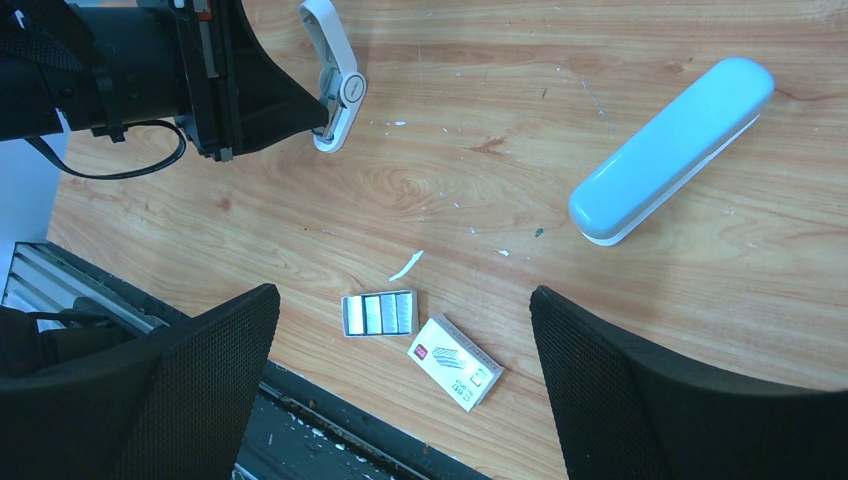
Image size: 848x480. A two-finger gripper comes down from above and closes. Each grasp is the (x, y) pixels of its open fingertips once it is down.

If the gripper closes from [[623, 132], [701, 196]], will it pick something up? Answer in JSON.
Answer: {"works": true}

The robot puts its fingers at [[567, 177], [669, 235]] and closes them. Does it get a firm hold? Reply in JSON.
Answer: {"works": true}

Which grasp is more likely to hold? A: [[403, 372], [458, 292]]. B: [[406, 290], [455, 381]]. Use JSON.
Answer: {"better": "A", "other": "finger_hits_object"}

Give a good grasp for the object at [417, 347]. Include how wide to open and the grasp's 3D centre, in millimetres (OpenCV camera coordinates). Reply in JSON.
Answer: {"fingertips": [[435, 391], [480, 326]], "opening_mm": 54, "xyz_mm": [24, 79, 277]}

